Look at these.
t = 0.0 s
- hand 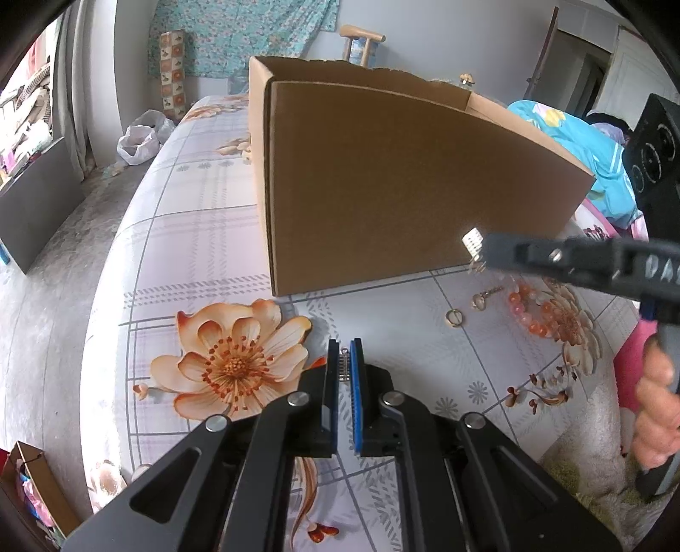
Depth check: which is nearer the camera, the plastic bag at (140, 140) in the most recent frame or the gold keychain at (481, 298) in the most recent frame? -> gold keychain
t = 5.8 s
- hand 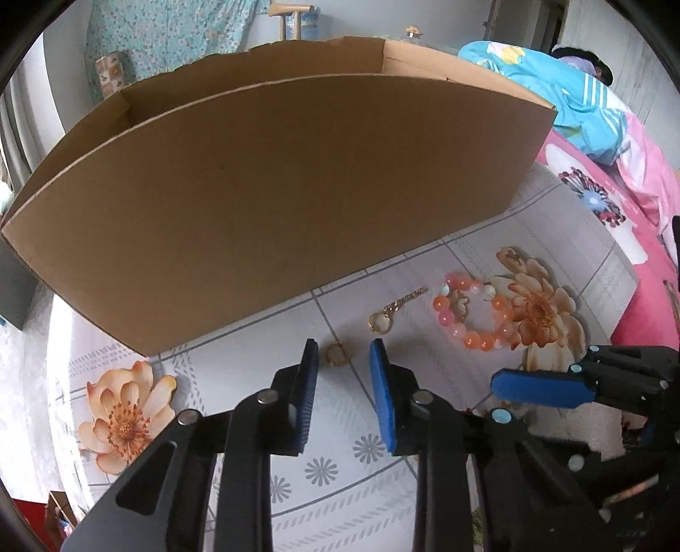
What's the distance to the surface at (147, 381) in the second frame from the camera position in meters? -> 0.112
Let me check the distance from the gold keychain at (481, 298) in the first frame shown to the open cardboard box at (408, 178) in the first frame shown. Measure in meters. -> 0.115
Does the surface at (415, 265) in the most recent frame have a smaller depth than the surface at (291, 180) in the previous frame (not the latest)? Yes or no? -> no
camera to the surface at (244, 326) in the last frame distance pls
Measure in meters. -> 0.134
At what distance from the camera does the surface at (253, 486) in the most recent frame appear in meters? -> 0.044
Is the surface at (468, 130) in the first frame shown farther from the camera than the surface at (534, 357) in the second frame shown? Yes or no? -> no
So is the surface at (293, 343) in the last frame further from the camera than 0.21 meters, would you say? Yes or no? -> no
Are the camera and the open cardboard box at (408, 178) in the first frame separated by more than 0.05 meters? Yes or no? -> yes
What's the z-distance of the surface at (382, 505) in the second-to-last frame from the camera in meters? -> 0.087
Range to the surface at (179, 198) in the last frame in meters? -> 0.062
